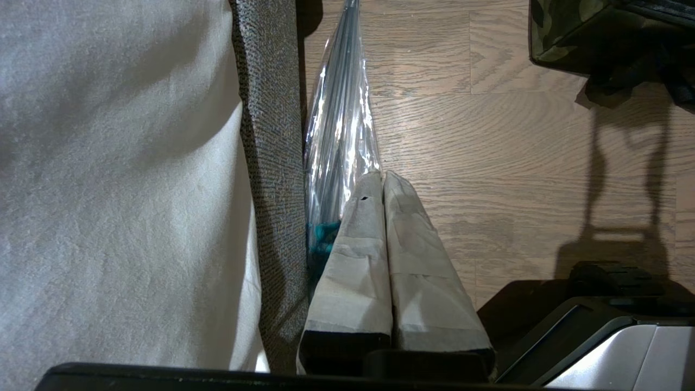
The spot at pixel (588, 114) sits 21.2 inches from the camera.
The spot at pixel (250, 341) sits 9.1 inches from the camera.
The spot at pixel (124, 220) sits 5.0 inches from the camera.
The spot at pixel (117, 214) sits 5.0 inches from the camera.
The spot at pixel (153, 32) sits 5.6 inches from the camera.
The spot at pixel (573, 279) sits 21.4 inches from the camera.
